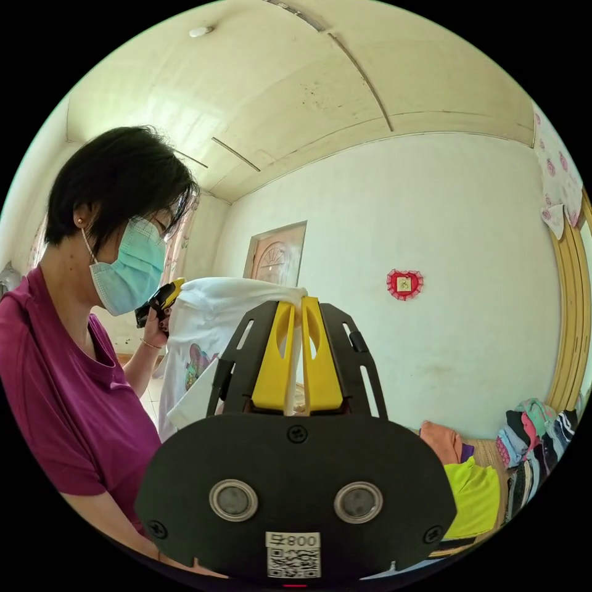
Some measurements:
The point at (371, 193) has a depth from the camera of 1.34 m.
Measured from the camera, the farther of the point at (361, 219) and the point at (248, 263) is the point at (248, 263).
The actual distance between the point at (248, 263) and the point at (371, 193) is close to 1.79 m.
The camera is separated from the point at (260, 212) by 2.37 m.
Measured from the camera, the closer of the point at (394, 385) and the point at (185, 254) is the point at (394, 385).
